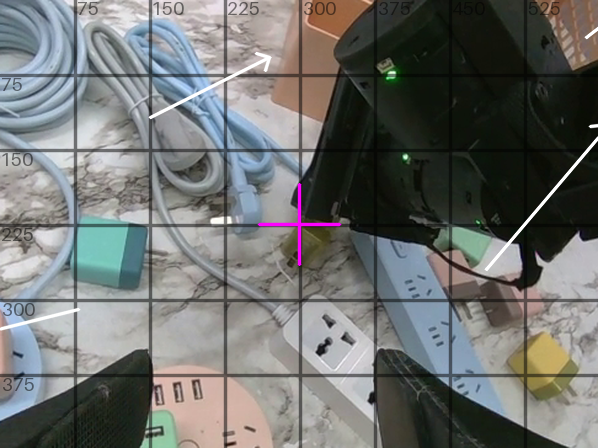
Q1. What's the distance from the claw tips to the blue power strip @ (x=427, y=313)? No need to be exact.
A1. 298mm

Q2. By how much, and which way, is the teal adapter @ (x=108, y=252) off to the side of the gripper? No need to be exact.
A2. left 110mm

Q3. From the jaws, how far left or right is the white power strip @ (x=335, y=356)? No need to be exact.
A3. right 41mm

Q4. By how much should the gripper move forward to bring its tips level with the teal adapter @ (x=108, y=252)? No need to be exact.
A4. 167mm

